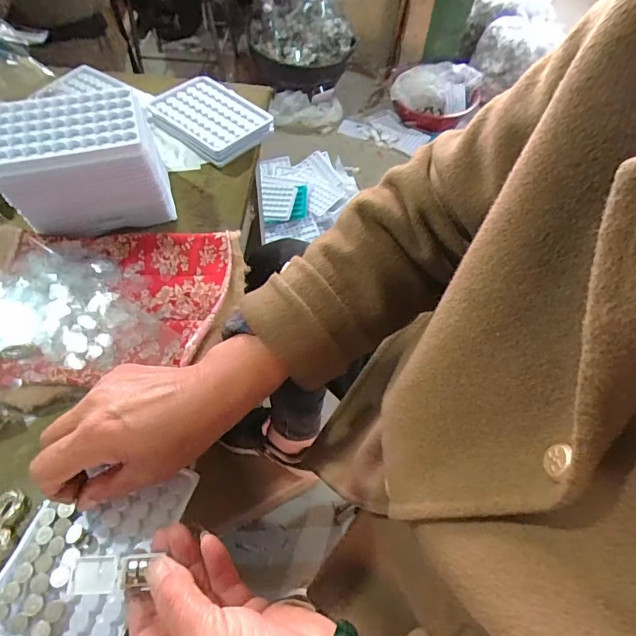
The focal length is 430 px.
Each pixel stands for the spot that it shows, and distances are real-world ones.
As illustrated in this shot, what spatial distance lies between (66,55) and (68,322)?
2.485 feet

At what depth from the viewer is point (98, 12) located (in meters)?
0.810

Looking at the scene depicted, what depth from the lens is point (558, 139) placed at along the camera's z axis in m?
0.176

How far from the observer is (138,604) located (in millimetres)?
246

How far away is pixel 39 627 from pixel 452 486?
0.868ft

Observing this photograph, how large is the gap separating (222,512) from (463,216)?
2.271ft

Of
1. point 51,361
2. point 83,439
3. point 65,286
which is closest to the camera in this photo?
point 83,439

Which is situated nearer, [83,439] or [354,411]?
[83,439]

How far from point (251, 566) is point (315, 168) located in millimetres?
889

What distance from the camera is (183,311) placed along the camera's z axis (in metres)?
0.379

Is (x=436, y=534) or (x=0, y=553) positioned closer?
(x=436, y=534)

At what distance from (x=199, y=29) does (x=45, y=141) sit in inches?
68.84

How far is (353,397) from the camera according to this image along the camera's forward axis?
1.540 feet

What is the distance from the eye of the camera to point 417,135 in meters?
1.651

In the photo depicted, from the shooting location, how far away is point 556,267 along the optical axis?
185 millimetres

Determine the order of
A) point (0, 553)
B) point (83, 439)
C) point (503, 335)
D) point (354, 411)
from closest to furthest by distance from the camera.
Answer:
1. point (503, 335)
2. point (83, 439)
3. point (0, 553)
4. point (354, 411)

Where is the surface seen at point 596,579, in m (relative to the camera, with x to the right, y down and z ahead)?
(0.107, 0.101, 0.165)

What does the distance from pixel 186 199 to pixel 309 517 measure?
761mm

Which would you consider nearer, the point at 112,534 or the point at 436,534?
the point at 436,534

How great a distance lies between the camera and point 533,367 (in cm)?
19.3

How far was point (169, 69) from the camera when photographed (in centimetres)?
173.1

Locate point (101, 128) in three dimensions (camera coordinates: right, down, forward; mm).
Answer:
(-189, -165, 373)

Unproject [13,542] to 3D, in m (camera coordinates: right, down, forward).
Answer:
(-0.207, 0.153, 0.291)
